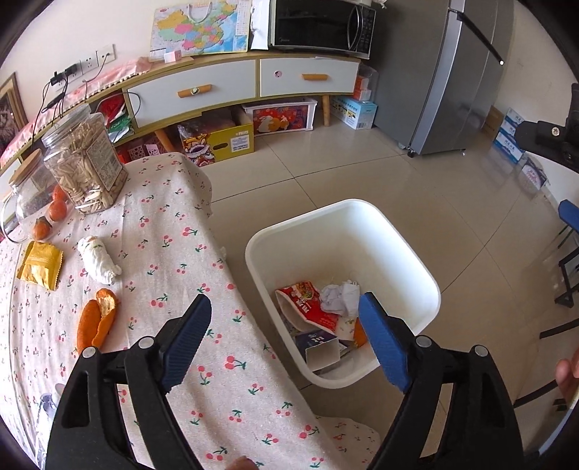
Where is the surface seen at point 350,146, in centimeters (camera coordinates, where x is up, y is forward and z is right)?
(43.2, 94.6, 30.1)

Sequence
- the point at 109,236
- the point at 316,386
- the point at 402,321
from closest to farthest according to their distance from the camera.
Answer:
1. the point at 402,321
2. the point at 109,236
3. the point at 316,386

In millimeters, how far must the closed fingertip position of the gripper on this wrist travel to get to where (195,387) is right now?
119

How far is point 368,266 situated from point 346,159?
0.628 metres

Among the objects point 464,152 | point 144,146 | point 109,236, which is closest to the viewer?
point 109,236

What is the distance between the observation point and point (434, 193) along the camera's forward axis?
803mm

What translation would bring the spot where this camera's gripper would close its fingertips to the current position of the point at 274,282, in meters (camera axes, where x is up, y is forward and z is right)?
(-0.049, 0.295, -0.021)

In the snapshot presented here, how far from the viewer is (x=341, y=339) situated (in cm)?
42.4

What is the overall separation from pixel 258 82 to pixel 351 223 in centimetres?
69.6

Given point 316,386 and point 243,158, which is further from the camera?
point 243,158

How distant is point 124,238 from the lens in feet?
0.729

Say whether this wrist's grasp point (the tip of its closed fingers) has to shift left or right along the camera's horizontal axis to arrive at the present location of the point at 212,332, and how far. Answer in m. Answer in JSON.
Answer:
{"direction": "left", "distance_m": 0.064}

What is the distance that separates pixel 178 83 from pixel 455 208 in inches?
47.23

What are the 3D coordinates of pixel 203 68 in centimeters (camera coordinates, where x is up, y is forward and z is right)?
(58.9, 56.5, -28.4)

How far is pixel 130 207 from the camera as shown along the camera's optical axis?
25.1cm

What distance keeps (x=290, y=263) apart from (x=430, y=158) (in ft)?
3.567

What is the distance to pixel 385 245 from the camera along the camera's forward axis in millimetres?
339

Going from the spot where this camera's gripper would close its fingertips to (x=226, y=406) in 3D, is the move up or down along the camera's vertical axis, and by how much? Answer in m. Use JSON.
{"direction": "down", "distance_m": 0.102}

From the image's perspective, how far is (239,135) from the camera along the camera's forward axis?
2.553ft

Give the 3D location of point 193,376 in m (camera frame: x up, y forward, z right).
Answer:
(-0.117, 0.152, -0.078)

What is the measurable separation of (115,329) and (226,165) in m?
0.751

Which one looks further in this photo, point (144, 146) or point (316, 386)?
point (144, 146)

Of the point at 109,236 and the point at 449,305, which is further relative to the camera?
the point at 449,305

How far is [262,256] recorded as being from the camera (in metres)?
0.319

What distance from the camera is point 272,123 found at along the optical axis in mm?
917

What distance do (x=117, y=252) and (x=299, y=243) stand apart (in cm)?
26.3

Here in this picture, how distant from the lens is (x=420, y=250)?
0.629m
